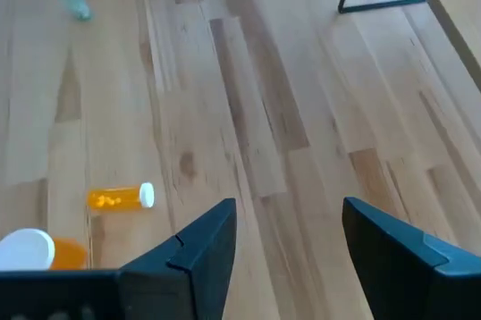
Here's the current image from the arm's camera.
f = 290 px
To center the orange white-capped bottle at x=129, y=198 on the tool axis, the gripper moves 15.9 cm left and 9.1 cm down.
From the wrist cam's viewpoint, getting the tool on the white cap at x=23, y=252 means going down.
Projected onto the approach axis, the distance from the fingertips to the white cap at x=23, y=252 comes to 9.7 cm.
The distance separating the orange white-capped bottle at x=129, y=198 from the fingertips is 25.5 cm.
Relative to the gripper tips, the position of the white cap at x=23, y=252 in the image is lower.
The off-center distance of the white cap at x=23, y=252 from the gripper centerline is 21.2 cm left.
